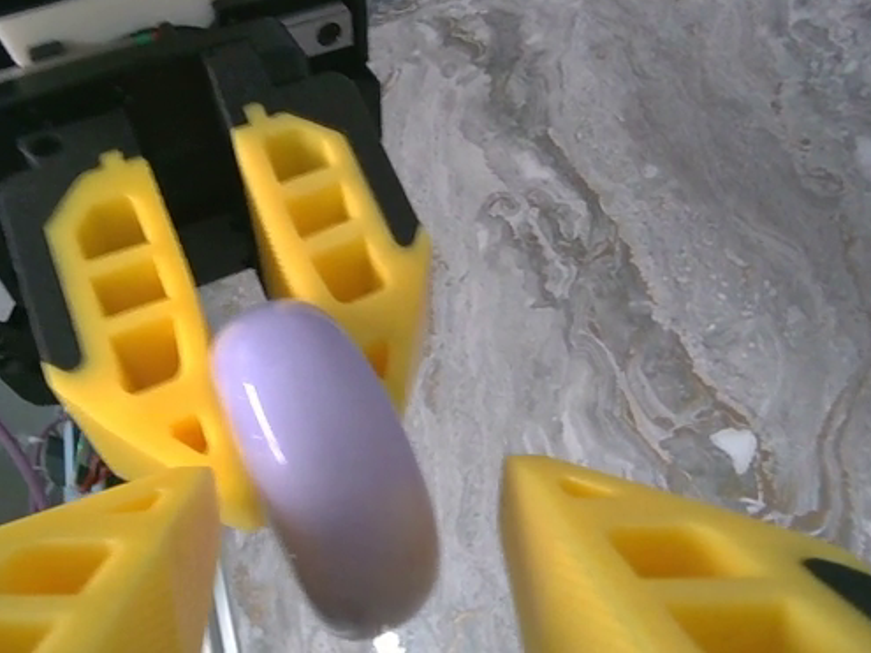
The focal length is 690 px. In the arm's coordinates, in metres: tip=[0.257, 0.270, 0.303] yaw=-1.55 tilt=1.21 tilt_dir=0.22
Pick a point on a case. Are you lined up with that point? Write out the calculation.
Case: at (322, 484)
Going straight down, the gripper lands at: (358, 491)
Error right in the picture ≈ 0.001 m
Error up in the picture ≈ -0.003 m
Picture right, in the arm's axes = (cos(yaw), sin(yaw)) = (cos(-1.55), sin(-1.55)) = (0.021, -1.000)
Picture up, in the arm's axes = (-sin(yaw), cos(yaw)) = (1.000, 0.021)
Move = error right × picture right + error up × picture up = 0.001 × (0.021, -1.000) + (-0.003) × (1.000, 0.021) = (-0.003, -0.001) m
New position = tip + move = (0.257, 0.270) + (-0.003, -0.001) = (0.254, 0.269) m
Length of the move = √((-0.003)² + (-0.001)²) = 0.003 m
Lined up (within 0.02 m)? 0.003 < 0.02, so yes
